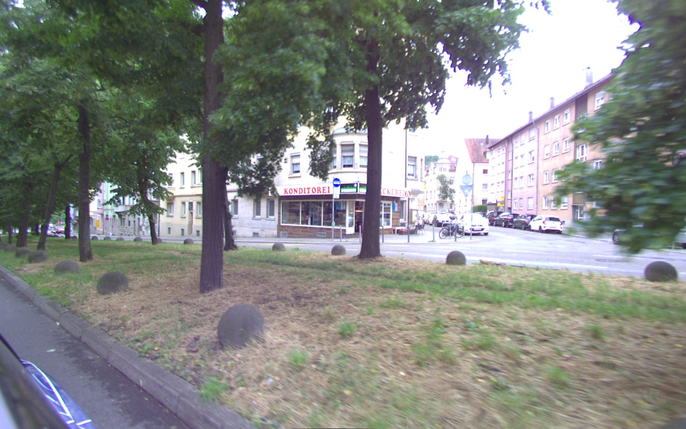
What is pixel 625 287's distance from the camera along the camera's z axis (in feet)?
18.0

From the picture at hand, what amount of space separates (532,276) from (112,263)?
11.0 m

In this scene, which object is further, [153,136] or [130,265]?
[153,136]

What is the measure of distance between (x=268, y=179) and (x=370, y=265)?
3588 millimetres

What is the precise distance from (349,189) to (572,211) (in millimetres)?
24686

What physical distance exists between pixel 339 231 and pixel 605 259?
15.0 meters

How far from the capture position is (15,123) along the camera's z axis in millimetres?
9505

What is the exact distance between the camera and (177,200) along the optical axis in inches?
1629

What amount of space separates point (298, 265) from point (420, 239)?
44.4 ft

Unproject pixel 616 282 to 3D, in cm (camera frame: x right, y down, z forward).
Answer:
(479, 115, 612)

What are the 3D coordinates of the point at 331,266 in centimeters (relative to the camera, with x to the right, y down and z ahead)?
(-15, 125, 863)

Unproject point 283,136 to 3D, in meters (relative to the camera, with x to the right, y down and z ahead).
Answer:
(-0.66, -0.92, 4.39)

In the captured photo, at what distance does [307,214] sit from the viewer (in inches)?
1206

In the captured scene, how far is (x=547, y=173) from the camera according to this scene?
39457 millimetres

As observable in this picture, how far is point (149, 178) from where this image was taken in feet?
57.4

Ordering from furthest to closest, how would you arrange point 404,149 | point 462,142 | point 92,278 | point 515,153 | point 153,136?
point 462,142
point 515,153
point 404,149
point 153,136
point 92,278

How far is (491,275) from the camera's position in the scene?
22.7ft

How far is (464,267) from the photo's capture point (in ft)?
27.2

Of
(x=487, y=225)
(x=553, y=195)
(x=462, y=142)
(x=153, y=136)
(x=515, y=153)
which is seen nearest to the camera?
(x=153, y=136)

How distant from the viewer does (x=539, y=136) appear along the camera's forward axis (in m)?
41.3

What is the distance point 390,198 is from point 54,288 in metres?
21.0

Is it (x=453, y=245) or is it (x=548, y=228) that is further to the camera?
(x=548, y=228)

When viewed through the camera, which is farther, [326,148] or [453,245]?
[453,245]
